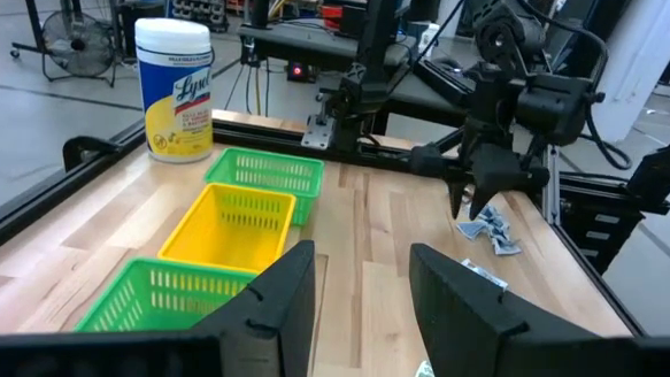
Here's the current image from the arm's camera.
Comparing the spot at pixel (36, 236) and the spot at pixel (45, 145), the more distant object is the spot at pixel (45, 145).
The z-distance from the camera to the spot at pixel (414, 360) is 35.6 centimetres.
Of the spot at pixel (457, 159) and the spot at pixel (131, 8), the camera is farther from the spot at pixel (131, 8).
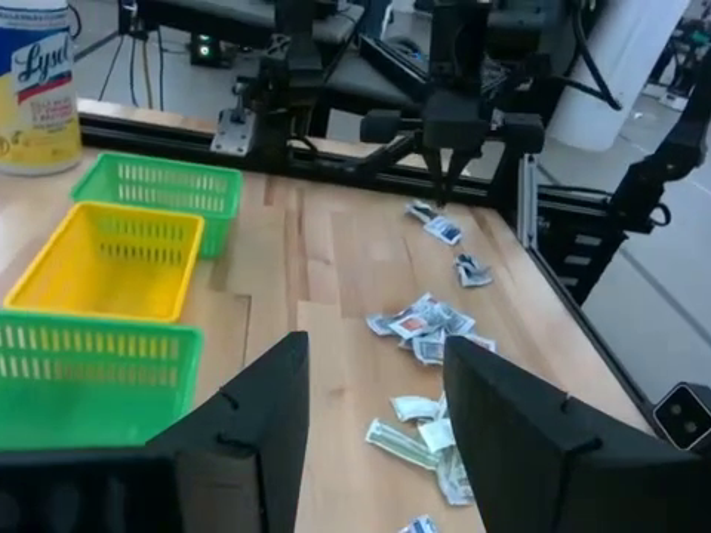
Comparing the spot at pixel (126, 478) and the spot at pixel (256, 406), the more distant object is the spot at pixel (256, 406).
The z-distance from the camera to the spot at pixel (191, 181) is 54.4 centimetres.
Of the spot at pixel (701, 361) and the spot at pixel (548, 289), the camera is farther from the spot at pixel (701, 361).
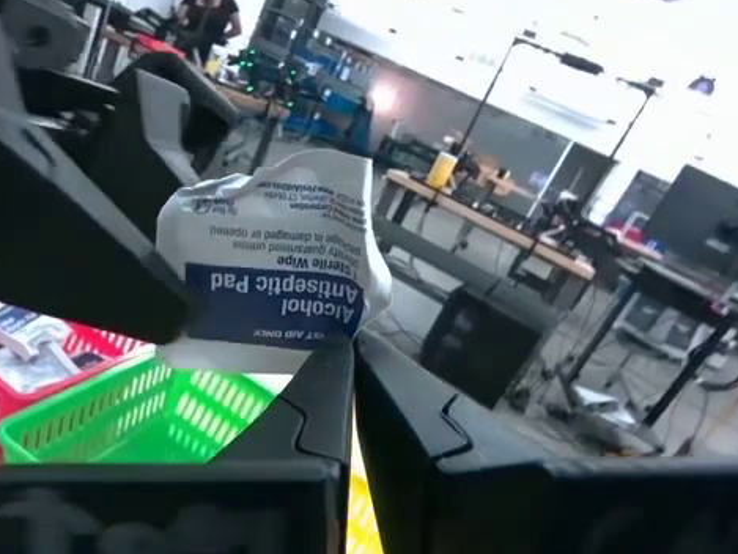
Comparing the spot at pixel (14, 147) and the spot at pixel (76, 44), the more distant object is the spot at pixel (76, 44).
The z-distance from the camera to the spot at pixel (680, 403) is 357.8 centimetres.
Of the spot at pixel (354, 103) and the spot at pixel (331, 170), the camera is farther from the spot at pixel (354, 103).
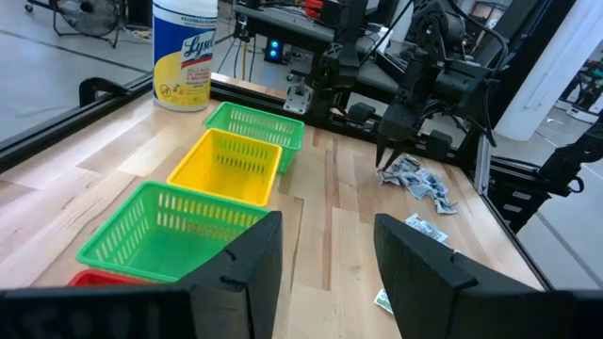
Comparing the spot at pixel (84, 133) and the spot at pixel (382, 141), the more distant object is the spot at pixel (382, 141).
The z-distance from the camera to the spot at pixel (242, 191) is 44.2 centimetres.
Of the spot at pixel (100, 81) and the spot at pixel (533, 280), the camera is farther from the spot at pixel (100, 81).
